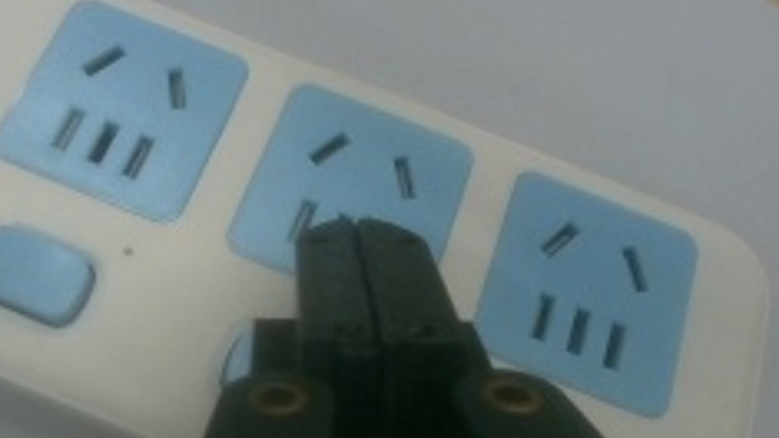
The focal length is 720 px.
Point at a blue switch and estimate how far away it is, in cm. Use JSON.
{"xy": [31, 273], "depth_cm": 11.2}
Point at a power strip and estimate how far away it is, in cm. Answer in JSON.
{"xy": [44, 170], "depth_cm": 11.8}
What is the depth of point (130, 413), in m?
0.108
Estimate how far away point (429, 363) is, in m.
0.076
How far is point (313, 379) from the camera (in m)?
0.074
